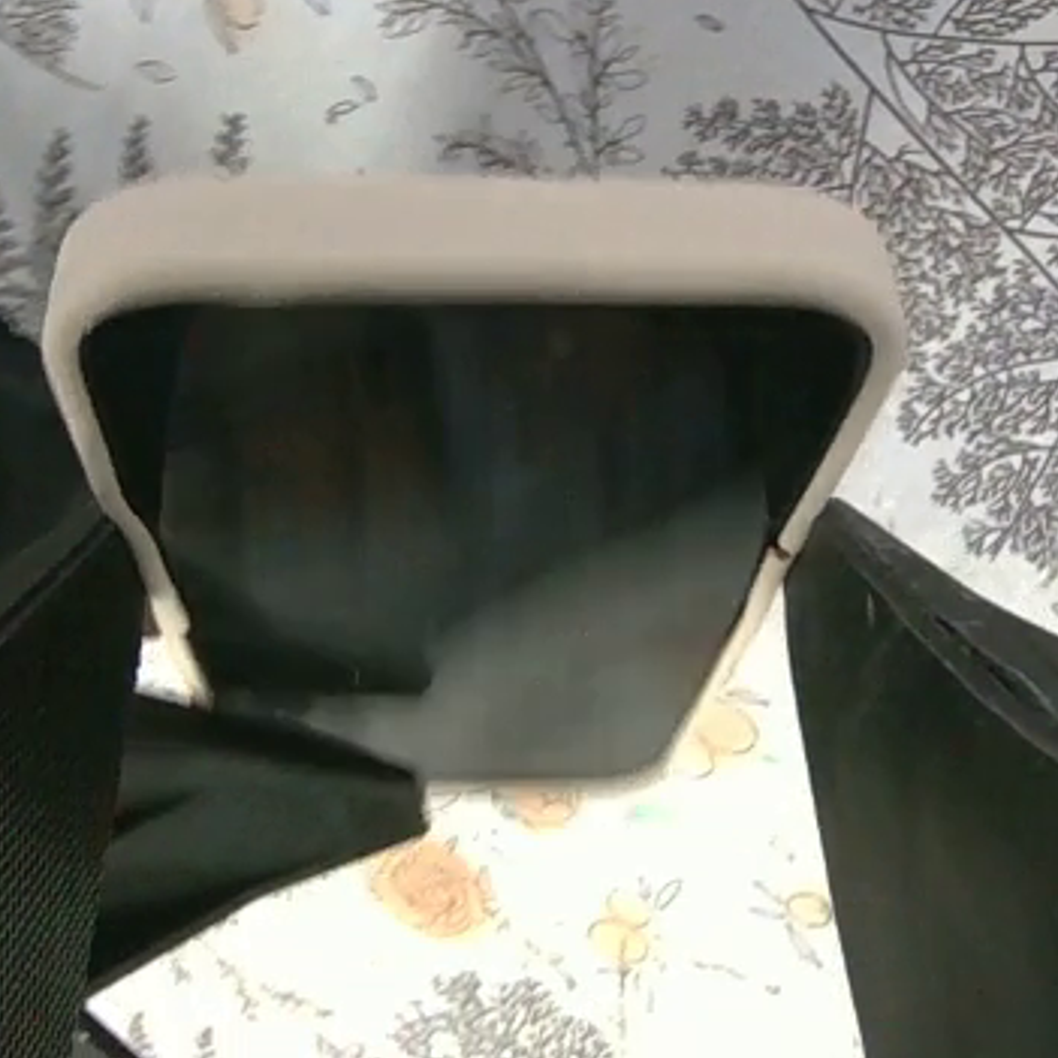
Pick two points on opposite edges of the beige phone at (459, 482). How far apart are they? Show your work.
Actual size ~ 6.6 cm
Edge pixels: (91, 482), (836, 482)
Size in pixels = 836 - 91 = 745 px
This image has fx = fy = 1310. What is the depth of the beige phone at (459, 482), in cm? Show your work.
Depth = focal length * actual size / size in pixels = 1310 * 6.6 / 745 = 11.6 cm
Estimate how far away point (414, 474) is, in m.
0.12
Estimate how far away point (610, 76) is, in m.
0.21
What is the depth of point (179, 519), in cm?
12.3
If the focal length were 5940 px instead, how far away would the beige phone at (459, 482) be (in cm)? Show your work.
Depth = focal length * actual size / size in pixels = 5940 * 6.6 / 745 = 52.6 cm
